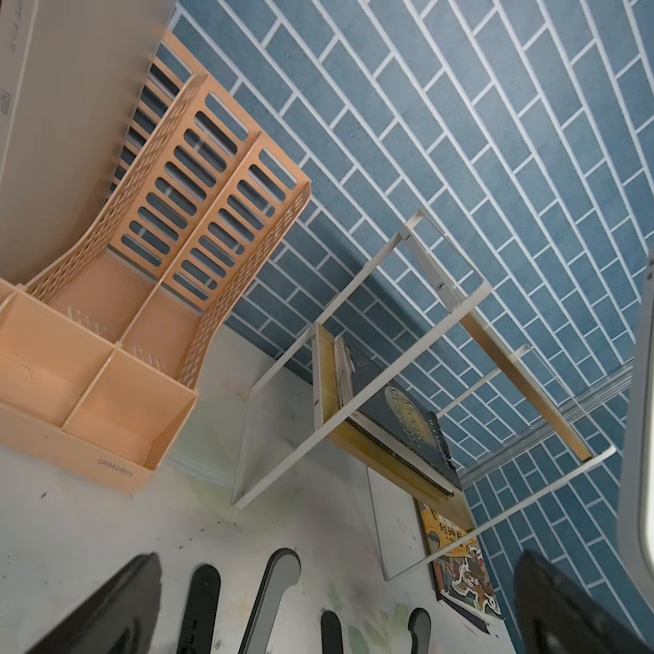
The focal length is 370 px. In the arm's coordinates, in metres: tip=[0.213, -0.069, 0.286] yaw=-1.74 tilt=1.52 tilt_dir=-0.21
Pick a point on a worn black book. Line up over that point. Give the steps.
Worn black book: at (425, 443)
Where the gripper would land: below the picture
Offset right in the picture ≈ 0.263 m
Offset up in the picture ≈ 0.291 m
Picture right, in the arm's axes = (cos(yaw), sin(yaw)) = (cos(-1.74), sin(-1.74)) = (-0.168, -0.986)
Picture up, in the arm's axes = (-sin(yaw), cos(yaw)) = (0.986, -0.168)
Move = offset right × picture right + offset up × picture up = 0.263 × (-0.168, -0.986) + 0.291 × (0.986, -0.168) = (0.243, -0.308) m
Target = tip + move = (0.213, -0.069) + (0.243, -0.308) = (0.456, -0.377) m
Distance to move = √(0.243² + (-0.308)²) = 0.392 m
Lined up before the move (within 0.02 m)? 0.392 ≥ 0.02, so no
